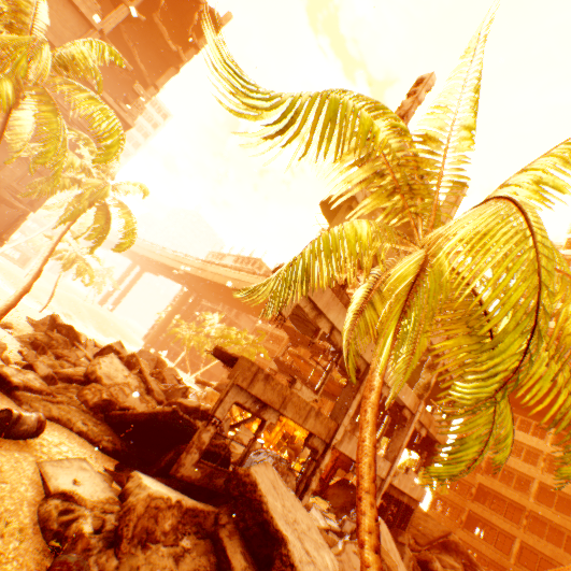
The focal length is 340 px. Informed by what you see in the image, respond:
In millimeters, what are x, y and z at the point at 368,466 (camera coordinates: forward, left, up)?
(4381, -1077, -2337)

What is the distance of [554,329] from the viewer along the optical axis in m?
4.07

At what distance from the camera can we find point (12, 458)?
6540mm

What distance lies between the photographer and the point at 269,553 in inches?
260

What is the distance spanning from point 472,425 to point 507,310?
1622mm

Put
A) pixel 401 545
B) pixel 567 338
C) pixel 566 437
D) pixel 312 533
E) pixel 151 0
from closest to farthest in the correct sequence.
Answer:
pixel 567 338 → pixel 566 437 → pixel 312 533 → pixel 401 545 → pixel 151 0

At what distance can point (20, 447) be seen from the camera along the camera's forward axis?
702cm

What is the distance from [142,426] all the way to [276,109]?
32.0 feet

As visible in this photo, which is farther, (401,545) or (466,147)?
(401,545)

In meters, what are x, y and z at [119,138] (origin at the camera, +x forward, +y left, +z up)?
(11.54, 5.41, 4.82)

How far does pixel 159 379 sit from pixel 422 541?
16.1 m

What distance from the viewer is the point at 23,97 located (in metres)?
12.0

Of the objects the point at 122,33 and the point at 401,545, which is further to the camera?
the point at 122,33

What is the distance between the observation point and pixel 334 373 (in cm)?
5352

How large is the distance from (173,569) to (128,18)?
33.8m

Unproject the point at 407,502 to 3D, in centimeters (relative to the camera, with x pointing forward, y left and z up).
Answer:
(1641, -593, -1057)

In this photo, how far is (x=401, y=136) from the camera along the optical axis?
4878 mm

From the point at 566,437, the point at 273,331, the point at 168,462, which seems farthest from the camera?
the point at 273,331

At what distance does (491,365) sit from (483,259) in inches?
33.6

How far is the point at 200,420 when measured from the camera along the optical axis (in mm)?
14285

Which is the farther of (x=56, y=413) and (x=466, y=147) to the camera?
(x=56, y=413)

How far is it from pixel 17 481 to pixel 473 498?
44.6m

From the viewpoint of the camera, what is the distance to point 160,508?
6.43 meters
